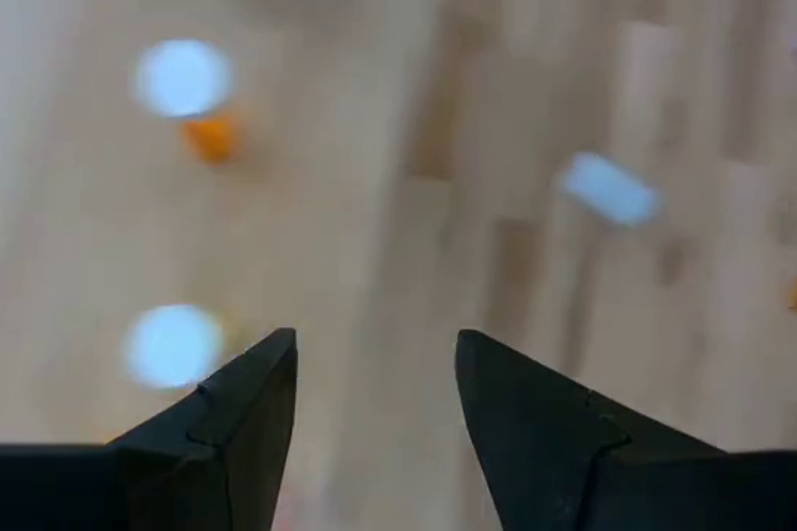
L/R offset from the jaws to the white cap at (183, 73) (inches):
left 2.5
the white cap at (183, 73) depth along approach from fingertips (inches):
2.9
